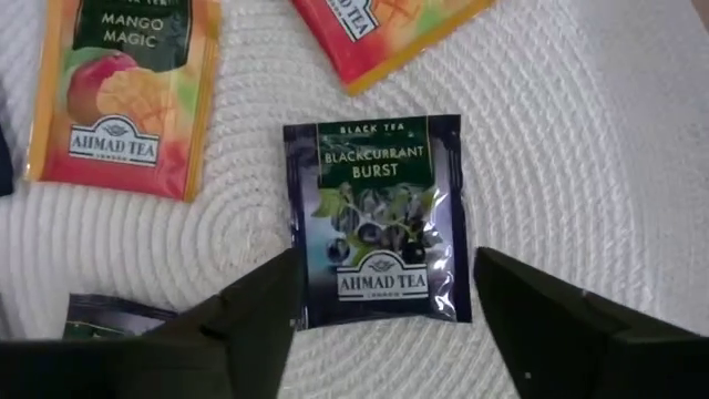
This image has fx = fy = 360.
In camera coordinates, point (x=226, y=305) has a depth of 69 mm.
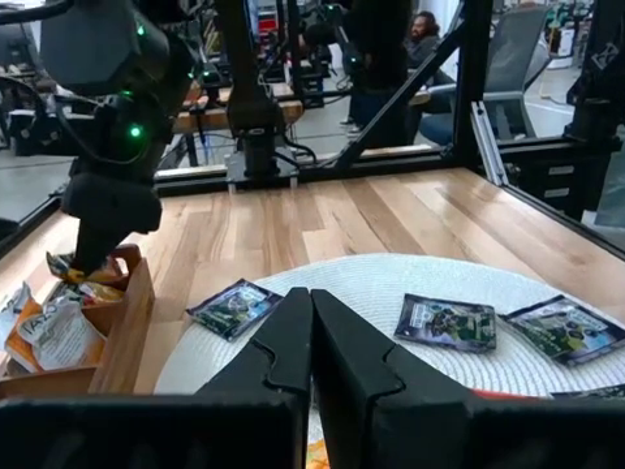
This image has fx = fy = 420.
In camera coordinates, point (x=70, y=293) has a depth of 340 mm.
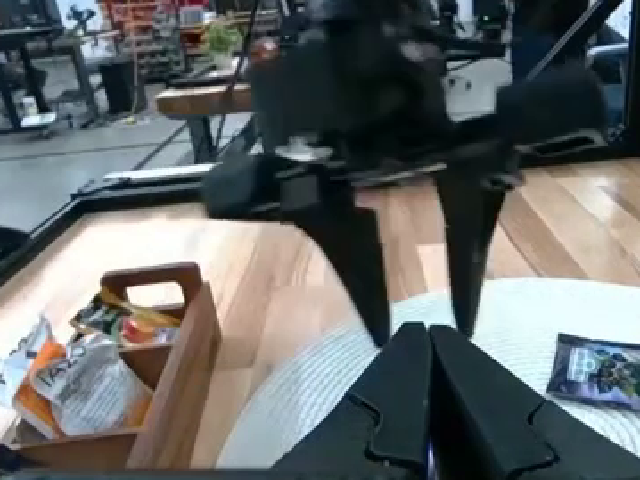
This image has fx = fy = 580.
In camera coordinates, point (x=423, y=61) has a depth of 241 mm.
